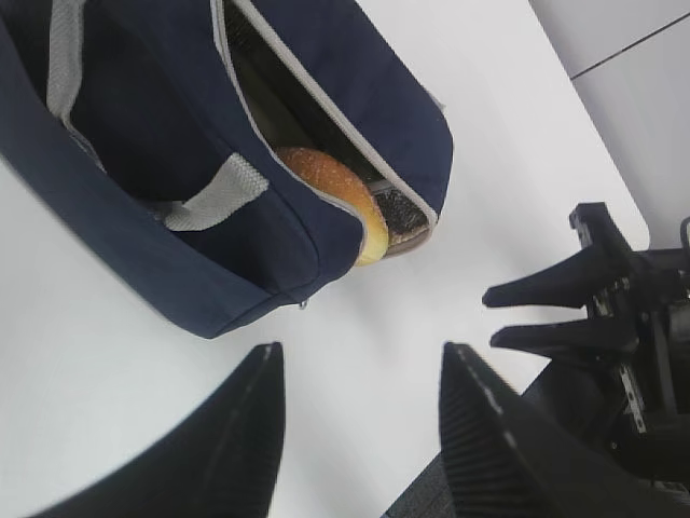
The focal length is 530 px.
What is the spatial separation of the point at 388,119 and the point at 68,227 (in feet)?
0.724

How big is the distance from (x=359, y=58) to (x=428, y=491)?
355 millimetres

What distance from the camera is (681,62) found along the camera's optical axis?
2.015 feet

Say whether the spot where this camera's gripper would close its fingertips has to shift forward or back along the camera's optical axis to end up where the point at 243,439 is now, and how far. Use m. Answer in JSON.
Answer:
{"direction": "back", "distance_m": 0.038}

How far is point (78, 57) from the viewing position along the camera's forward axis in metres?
0.255

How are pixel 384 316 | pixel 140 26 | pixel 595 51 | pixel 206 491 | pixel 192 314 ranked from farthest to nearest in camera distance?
pixel 595 51 > pixel 384 316 > pixel 192 314 > pixel 140 26 > pixel 206 491

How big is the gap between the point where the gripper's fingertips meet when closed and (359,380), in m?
0.332

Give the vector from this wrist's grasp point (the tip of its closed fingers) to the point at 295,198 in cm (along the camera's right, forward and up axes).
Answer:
(-2.5, 12.5, 5.5)

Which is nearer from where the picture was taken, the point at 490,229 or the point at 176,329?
the point at 176,329

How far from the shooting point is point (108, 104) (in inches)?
10.64

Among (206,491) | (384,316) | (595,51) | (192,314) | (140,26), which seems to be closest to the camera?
(206,491)

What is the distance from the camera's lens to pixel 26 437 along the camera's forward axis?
1.060ft

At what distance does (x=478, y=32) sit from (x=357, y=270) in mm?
334

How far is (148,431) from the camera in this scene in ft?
1.165

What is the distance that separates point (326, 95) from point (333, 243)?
0.091 m

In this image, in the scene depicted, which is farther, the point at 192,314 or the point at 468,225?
the point at 468,225

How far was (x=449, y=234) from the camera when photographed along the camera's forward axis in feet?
1.722

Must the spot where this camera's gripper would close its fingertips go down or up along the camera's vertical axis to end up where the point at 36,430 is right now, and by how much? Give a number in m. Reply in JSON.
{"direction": "down", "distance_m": 0.080}

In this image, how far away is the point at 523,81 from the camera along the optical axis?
25.04 inches

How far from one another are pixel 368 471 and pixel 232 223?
0.265 meters

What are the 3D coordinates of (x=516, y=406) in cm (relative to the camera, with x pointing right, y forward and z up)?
(2.9, 8.9, -2.8)

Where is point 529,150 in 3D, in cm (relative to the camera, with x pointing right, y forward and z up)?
(21.3, 61.4, 10.4)

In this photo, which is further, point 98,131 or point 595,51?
point 595,51

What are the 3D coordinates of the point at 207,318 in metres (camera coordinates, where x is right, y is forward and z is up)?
(-0.087, 0.337, -0.049)

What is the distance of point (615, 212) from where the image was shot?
26.65 inches

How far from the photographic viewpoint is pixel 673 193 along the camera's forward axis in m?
0.679
